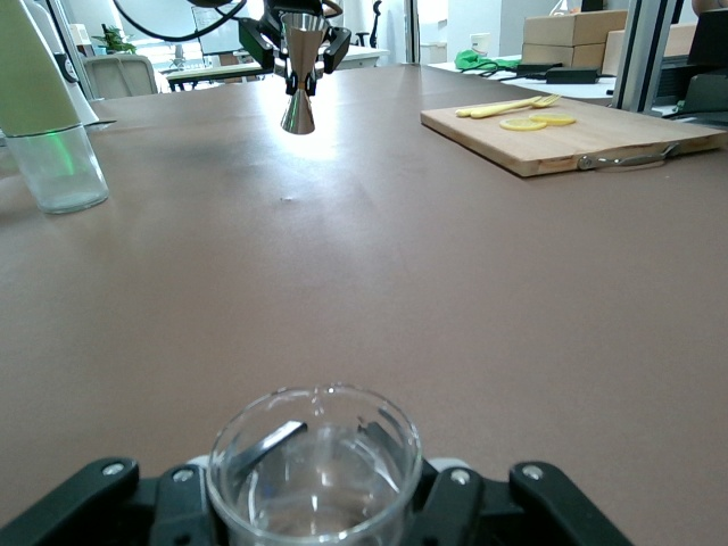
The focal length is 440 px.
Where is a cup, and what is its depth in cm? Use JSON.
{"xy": [316, 465], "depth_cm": 13.7}
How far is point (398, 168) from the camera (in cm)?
50.8
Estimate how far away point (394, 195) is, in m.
0.432
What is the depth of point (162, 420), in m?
0.199
